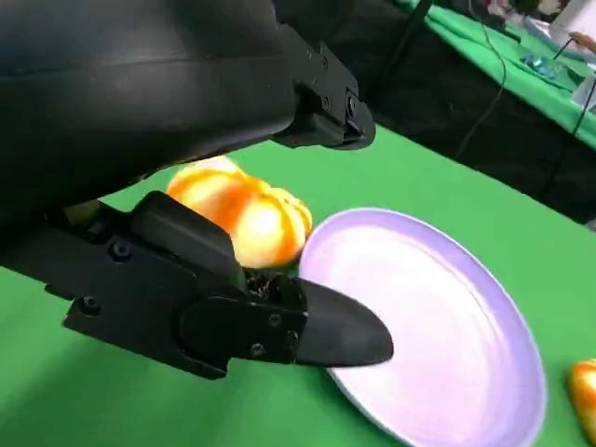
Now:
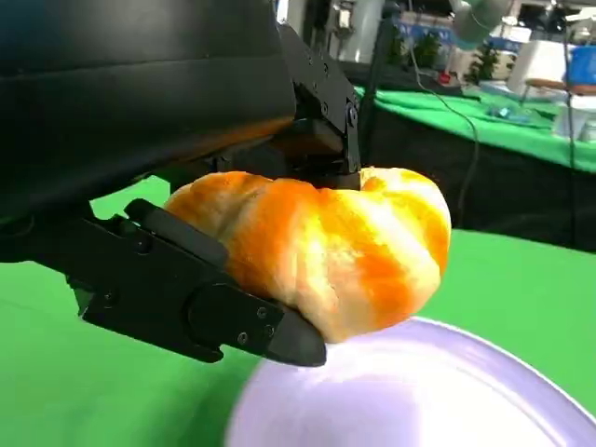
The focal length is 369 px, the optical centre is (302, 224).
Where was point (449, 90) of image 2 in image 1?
[494, 21]
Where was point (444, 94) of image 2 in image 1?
[489, 25]
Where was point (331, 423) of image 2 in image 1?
[354, 271]
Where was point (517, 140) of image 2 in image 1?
[538, 95]
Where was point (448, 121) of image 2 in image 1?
[484, 58]
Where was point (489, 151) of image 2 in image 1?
[509, 99]
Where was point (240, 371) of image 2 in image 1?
hidden
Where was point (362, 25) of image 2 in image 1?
out of view
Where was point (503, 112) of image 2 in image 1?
[536, 62]
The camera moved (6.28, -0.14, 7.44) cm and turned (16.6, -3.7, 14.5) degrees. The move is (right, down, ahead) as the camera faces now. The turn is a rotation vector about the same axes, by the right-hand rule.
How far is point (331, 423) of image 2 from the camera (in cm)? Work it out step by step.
In image 1: (354, 271)
Lens distortion: small
Corrected for the turn = (354, 271) rotated by (-16.6, 3.7, -14.5) degrees = (409, 368)
Parallax in x = 409 − 331 = 78 px
Pixels from centre = 409 − 302 = 107 px
Depth = (focal length × move right − pixels from centre × move ahead) ÷ parallax = (369 × 6.28 − 107 × 7.44) ÷ 78 = (2317.32 − 796.08) ÷ 78 = 1521.24 ÷ 78 = 19.5 cm
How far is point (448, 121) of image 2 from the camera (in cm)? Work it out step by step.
In image 1: (484, 58)
Lens distortion: small
Corrected for the turn = (484, 58) rotated by (-16.6, 3.7, -14.5) degrees = (463, 132)
Parallax in x = 463 − 448 = 15 px
Pixels from centre = 463 − 302 = 161 px
Depth = (focal length × move right − pixels from centre × move ahead) ÷ parallax = (369 × 6.28 − 161 × 7.44) ÷ 15 = (2317.32 − 1197.84) ÷ 15 = 1119.48 ÷ 15 = 74.6 cm
